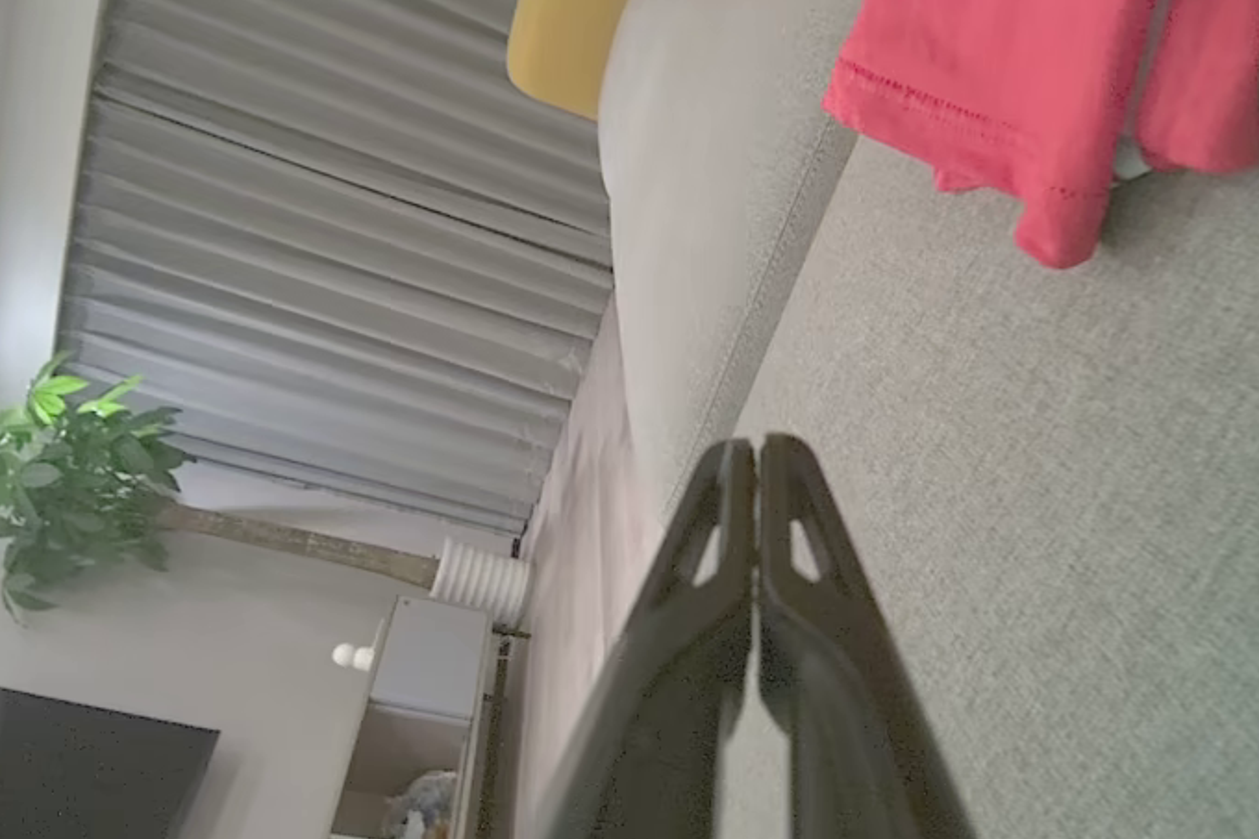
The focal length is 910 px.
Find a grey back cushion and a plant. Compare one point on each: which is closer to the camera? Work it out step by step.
Grey back cushion: at (724, 147), depth ≈ 73.4 cm
Plant: at (67, 484), depth ≈ 308.0 cm
Compare the depths: 73.4 < 308.0
Closer to the camera: grey back cushion
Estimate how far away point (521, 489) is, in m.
4.231
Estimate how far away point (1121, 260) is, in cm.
19.7
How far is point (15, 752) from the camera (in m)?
2.399
